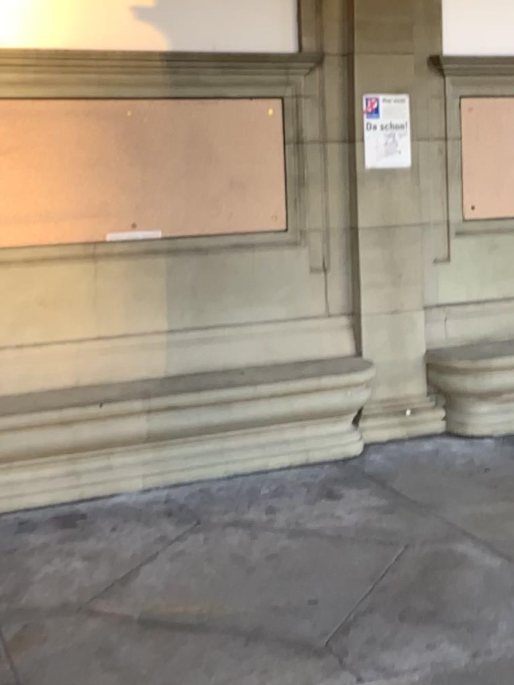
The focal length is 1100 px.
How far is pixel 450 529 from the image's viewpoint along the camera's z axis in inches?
192

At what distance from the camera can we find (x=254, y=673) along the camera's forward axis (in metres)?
3.64

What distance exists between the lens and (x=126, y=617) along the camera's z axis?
4.10m

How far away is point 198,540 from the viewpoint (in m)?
4.91

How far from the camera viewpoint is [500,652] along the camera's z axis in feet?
12.1

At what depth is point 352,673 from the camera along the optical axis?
3.61 metres

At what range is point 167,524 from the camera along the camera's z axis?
16.9ft
